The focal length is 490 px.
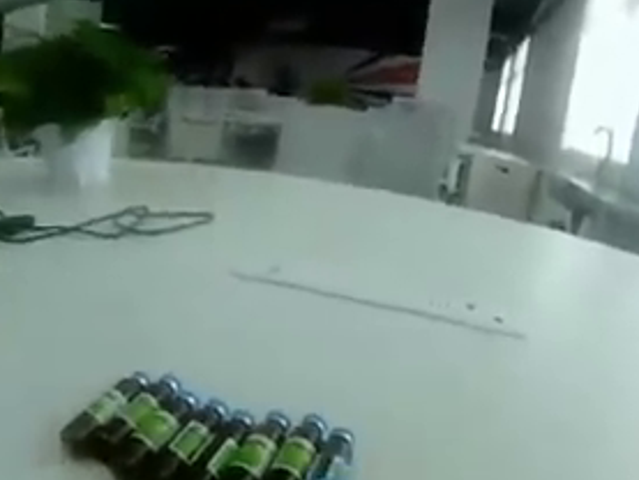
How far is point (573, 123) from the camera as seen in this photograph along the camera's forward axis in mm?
3363

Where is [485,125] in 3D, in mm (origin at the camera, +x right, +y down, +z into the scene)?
(1766, -1306, 5012)

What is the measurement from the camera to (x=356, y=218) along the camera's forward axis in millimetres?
783

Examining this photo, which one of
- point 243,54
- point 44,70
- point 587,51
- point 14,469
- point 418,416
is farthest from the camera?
point 243,54

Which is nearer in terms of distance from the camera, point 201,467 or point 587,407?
point 201,467

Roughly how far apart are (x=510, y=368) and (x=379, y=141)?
1.025 metres

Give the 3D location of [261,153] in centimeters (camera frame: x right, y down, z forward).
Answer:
(-45.0, -69.2, 379.2)

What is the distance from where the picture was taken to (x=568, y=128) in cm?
346.0

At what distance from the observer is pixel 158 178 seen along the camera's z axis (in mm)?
969

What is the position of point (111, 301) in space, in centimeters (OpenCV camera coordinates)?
(-18.6, 4.8, 40.6)

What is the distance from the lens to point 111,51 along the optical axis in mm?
737

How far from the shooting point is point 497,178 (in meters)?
2.661

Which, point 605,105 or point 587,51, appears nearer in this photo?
point 605,105

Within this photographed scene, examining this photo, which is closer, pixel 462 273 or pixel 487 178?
pixel 462 273

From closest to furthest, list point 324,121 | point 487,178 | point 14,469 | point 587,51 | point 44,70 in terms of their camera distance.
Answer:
point 14,469
point 44,70
point 324,121
point 487,178
point 587,51

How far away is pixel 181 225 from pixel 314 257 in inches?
8.21

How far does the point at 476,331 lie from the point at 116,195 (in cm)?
64.7

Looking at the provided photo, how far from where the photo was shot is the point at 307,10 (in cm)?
492.5

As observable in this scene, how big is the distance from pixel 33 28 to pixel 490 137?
5206 millimetres

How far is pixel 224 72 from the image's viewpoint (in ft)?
16.951

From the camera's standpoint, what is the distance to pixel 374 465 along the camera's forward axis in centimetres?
24.1

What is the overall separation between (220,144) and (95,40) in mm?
3441

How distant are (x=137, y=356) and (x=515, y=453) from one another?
0.865 feet
